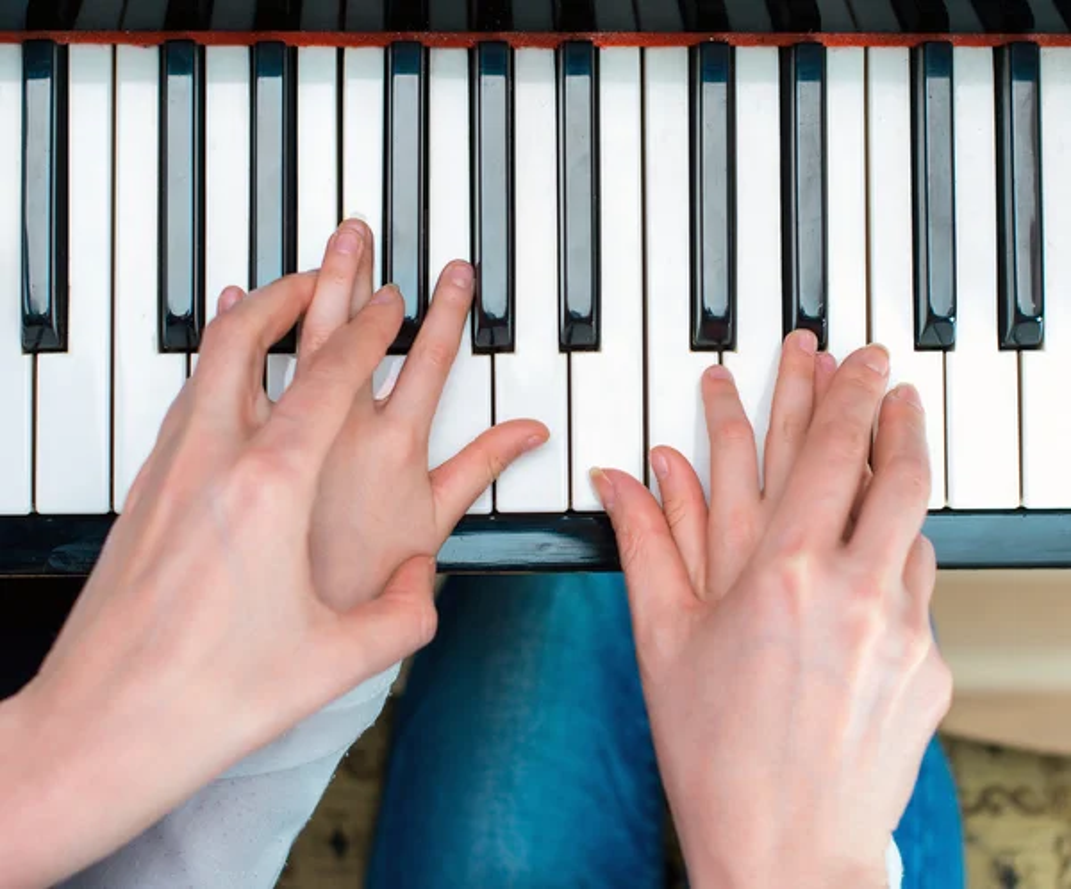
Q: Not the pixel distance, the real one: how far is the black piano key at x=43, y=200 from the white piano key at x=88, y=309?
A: Approx. 3.6 cm.
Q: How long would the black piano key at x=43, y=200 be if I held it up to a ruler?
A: Approx. 9.5 cm.
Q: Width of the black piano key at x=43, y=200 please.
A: Approx. 1.2 cm.
